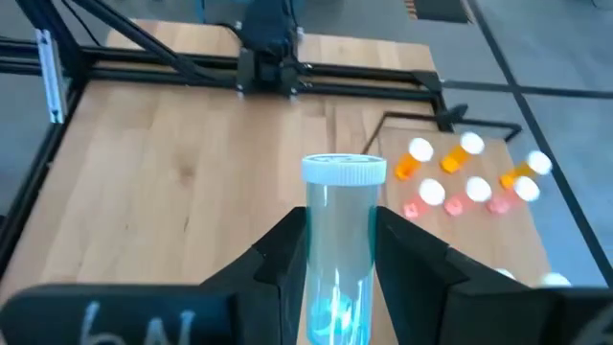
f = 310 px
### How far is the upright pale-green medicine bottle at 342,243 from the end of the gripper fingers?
1.6 centimetres away.

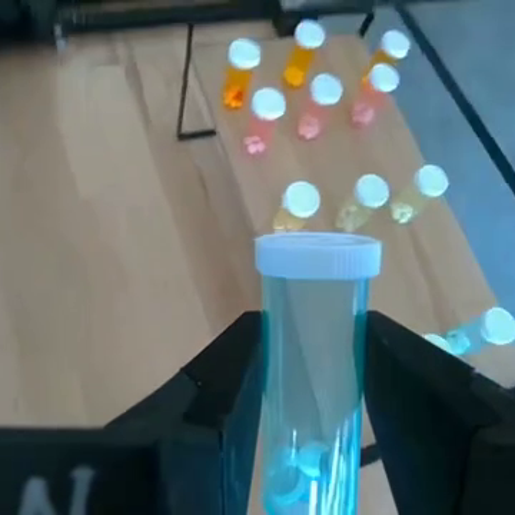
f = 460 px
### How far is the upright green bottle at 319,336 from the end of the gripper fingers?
1.3 centimetres away.

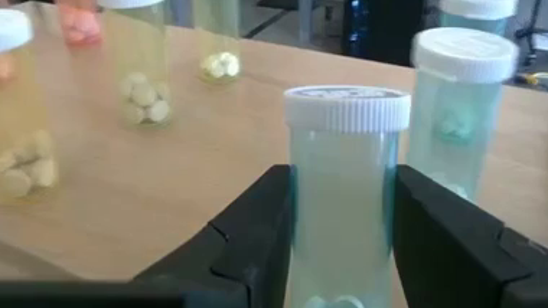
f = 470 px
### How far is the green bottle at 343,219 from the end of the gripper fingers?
1.3 centimetres away.

